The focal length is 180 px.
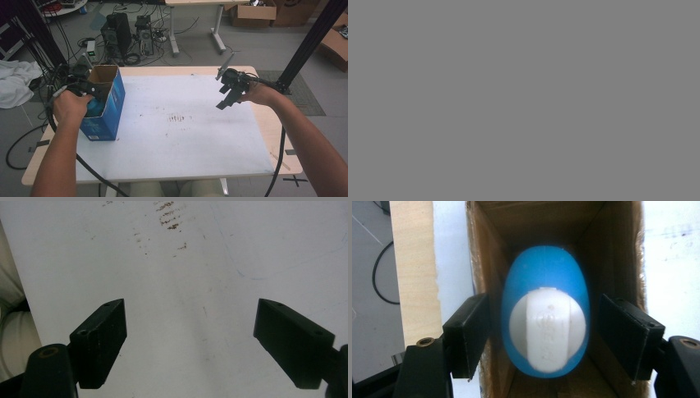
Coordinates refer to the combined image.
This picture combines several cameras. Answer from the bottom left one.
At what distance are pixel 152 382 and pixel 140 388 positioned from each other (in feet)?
0.063

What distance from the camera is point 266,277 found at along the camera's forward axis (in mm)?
252

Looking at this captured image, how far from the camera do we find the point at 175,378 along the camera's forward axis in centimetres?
24.8

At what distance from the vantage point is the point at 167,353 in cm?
25.0

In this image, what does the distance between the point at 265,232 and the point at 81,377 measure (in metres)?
0.281

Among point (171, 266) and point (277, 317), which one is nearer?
point (277, 317)

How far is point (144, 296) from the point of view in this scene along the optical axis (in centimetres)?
25.4

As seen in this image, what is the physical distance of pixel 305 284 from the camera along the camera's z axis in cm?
25.1

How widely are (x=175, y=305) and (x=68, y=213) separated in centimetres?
20.9

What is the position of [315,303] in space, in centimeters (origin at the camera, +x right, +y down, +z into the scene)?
(20.0, 0.6, 24.9)

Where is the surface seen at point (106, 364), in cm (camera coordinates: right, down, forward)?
(-3.0, 2.9, 7.8)

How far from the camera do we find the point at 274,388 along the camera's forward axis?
0.802 feet

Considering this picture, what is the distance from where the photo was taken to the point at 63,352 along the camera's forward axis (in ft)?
0.215

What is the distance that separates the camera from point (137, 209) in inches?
10.27

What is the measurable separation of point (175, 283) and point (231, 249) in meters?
0.093

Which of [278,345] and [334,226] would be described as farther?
[334,226]

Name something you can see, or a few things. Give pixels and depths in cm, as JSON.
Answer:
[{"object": "white tabletop", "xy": [196, 262], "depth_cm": 25.5}]
